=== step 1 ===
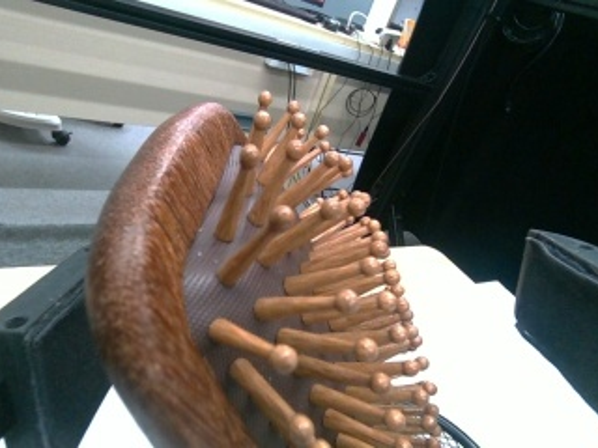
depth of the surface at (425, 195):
145.6 cm
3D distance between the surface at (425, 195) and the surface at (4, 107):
132.2 cm
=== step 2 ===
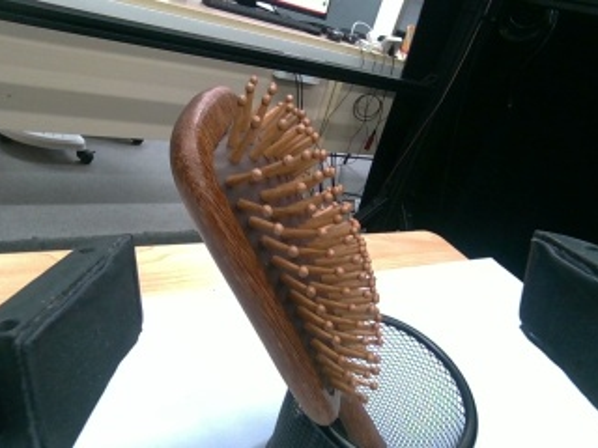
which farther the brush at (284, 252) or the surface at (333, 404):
The surface at (333, 404)
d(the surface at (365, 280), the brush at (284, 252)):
3.9 cm
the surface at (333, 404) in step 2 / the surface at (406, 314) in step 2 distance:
27.6 cm
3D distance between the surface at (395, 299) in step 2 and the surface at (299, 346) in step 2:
31.0 cm
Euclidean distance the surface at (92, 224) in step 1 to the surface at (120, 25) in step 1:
62.0 cm
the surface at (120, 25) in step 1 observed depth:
105.7 cm
